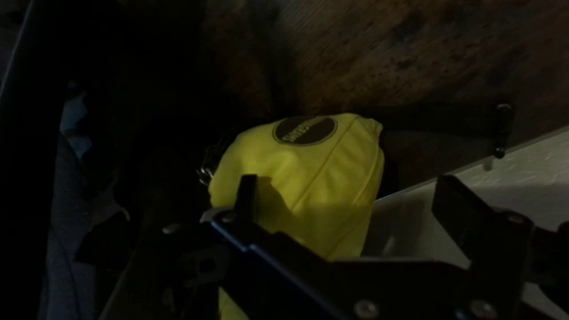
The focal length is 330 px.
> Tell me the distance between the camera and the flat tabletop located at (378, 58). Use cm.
21.6
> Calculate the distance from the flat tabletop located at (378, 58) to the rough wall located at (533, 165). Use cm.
13.4
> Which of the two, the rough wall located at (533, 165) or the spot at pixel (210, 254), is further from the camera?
rough wall located at (533, 165)
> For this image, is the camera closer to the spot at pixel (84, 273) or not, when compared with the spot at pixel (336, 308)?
No
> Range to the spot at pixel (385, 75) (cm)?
22.2
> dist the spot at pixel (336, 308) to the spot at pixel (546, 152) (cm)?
23.3
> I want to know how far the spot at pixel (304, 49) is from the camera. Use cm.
22.5
